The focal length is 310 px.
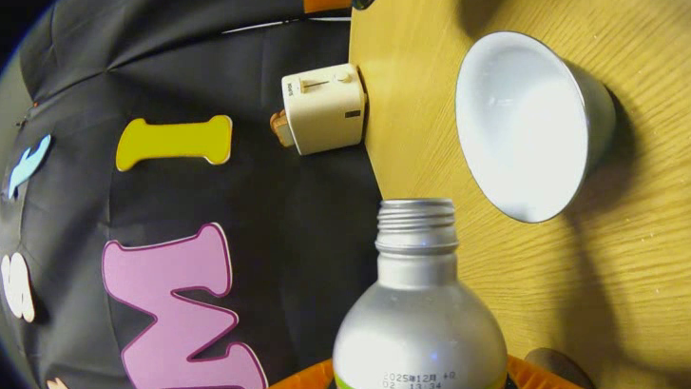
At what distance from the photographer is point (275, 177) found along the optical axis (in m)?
0.632

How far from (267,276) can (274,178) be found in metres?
0.226

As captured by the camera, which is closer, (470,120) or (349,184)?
(470,120)

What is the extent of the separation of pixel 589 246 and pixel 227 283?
1.803 feet

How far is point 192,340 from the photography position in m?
0.438

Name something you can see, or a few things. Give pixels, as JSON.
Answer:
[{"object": "cup", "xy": [522, 127]}, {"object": "water bottle", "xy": [420, 365]}]

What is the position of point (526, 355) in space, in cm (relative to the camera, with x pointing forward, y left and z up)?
(23.4, -18.0, -19.3)

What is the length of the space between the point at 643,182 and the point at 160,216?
719 millimetres

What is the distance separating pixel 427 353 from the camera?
0.247 feet

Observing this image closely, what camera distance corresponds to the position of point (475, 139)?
0.178m

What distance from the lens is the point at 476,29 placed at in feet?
0.647

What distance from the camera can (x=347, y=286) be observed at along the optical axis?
55.0 cm

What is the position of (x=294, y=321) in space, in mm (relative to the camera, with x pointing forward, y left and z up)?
(499, 103, -253)

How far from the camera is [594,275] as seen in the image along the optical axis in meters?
0.140

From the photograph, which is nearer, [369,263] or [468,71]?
[468,71]

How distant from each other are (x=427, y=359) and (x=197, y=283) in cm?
54.0

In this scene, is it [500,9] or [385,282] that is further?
[500,9]

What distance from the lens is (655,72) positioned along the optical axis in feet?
0.239
